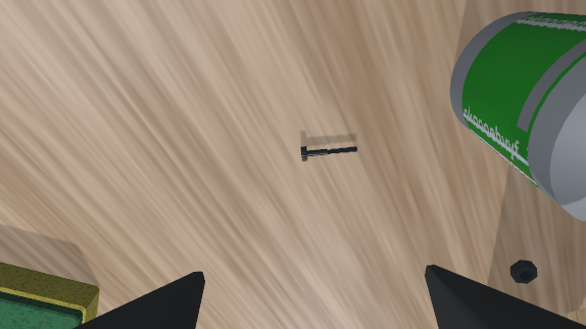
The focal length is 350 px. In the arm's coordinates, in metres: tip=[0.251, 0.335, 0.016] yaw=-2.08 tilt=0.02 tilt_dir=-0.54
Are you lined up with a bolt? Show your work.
Bolt: at (324, 151)
Spot straight below the gripper: (312, 183)
Gap right in the picture ≈ 0.006 m
Gap up in the picture ≈ 0.020 m
Picture right, in the arm's axes = (cos(yaw), sin(yaw)) = (cos(-2.08), sin(-2.08)) = (-0.487, -0.873)
Picture up, in the arm's axes = (-sin(yaw), cos(yaw)) = (0.873, -0.487)
Move = gap right · picture right + gap up · picture up = 0.006 · (-0.487, -0.873) + 0.020 · (0.873, -0.487) = (0.015, -0.015) m
Goal = tip + move = (0.251, 0.335) + (0.015, -0.015) = (0.266, 0.320) m
Length of the move = √(0.015² + (-0.015)²) = 0.021 m
Lined up (within 0.02 m)? 0.021 ≥ 0.02, so no
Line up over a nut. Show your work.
Nut: at (524, 274)
Spot straight below the gripper: (312, 183)
Gap right in the picture ≈ 0.131 m
Gap up in the picture ≈ -0.066 m
Picture right, in the arm's axes = (cos(yaw), sin(yaw)) = (cos(-2.08), sin(-2.08)) = (-0.487, -0.873)
Picture up, in the arm's axes = (-sin(yaw), cos(yaw)) = (0.873, -0.487)
Move = gap right · picture right + gap up · picture up = 0.131 · (-0.487, -0.873) + (-0.066) · (0.873, -0.487) = (-0.121, -0.082) m
Goal = tip + move = (0.251, 0.335) + (-0.121, -0.082) = (0.130, 0.253) m
Length of the move = √((-0.121)² + (-0.082)²) = 0.146 m
Lined up already (within 0.02 m)? 0.146 ≥ 0.02, so no
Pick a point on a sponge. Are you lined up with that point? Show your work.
Sponge: at (31, 316)
Spot straight below the gripper: (312, 183)
Gap right in the picture ≈ -0.157 m
Gap up in the picture ≈ -0.065 m
Picture right, in the arm's axes = (cos(yaw), sin(yaw)) = (cos(-2.08), sin(-2.08)) = (-0.487, -0.873)
Picture up, in the arm's axes = (-sin(yaw), cos(yaw)) = (0.873, -0.487)
Move = gap right · picture right + gap up · picture up = -0.157 · (-0.487, -0.873) + (-0.065) · (0.873, -0.487) = (0.020, 0.169) m
Goal = tip + move = (0.251, 0.335) + (0.020, 0.169) = (0.271, 0.504) m
Length of the move = √(0.020² + 0.169²) = 0.170 m
Lined up (within 0.02 m)? 0.170 ≥ 0.02, so no
